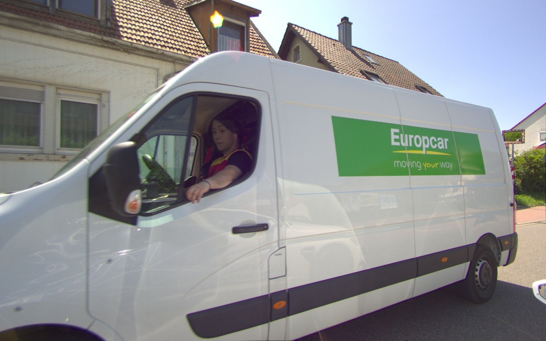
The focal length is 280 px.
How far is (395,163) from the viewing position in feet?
8.89

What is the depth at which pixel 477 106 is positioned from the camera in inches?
151

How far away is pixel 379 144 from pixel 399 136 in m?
0.35

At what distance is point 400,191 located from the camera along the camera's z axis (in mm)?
2692

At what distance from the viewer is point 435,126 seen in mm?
3190

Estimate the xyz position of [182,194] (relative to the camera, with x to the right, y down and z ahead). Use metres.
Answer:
(-0.55, 0.13, 1.66)

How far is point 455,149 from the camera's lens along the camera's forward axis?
3.33m

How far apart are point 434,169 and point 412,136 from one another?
0.47 meters

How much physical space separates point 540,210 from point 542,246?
357 inches

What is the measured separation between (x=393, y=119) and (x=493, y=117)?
2318mm

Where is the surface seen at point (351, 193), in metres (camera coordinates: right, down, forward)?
(0.65, 0.17, 2.37)

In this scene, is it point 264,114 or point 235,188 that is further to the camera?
point 264,114

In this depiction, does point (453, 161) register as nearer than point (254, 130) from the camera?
No

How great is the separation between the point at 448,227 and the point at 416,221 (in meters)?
0.56

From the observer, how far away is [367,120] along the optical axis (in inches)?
103

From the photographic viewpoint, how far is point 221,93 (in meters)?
2.30

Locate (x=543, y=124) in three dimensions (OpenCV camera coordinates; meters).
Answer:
(37.84, -6.47, 39.48)

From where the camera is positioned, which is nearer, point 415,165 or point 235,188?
point 235,188

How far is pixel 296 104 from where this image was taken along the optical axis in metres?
2.22

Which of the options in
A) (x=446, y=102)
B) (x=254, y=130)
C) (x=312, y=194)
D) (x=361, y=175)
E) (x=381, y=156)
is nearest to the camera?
(x=312, y=194)

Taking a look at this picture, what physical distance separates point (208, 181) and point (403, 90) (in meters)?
2.54

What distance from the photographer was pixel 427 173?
9.71 ft

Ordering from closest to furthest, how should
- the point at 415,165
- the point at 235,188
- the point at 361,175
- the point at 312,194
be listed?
the point at 235,188
the point at 312,194
the point at 361,175
the point at 415,165
